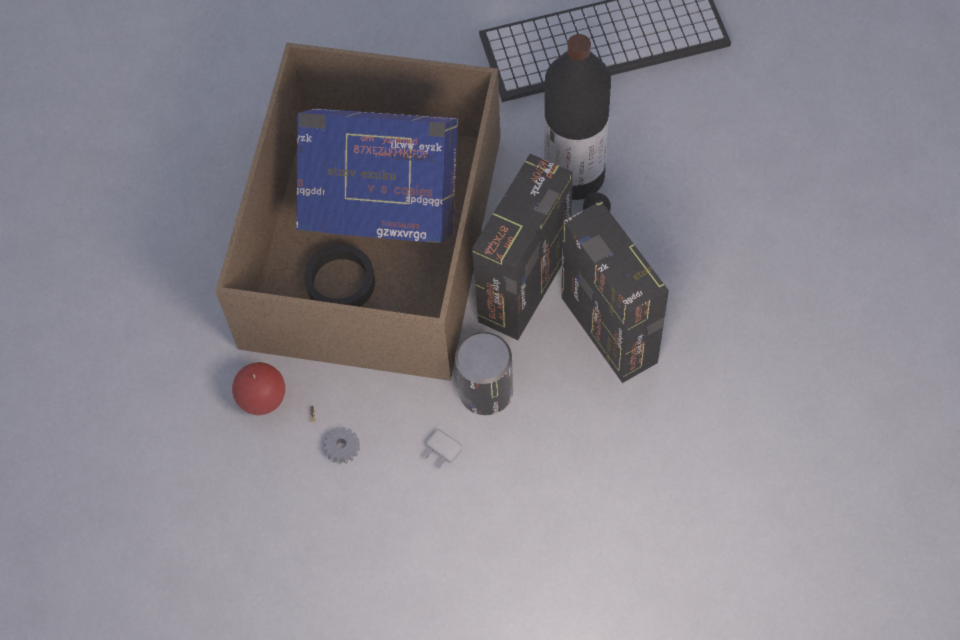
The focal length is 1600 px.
the gear seen at (341, 452) / the box seen at (376, 175) distance (m): 0.4
the box seen at (376, 175) z distance from camera (m): 2.1
the gear seen at (341, 452) camera depth (m): 2.1
the charger seen at (442, 447) depth estimate (m): 2.1
viewer distance to the keyboard seen at (610, 34) (m): 2.4
depth reading for the surface at (377, 212) (m): 2.1
distance from camera to the surface at (211, 412) (m): 2.2
the surface at (333, 104) camera range (m): 2.3
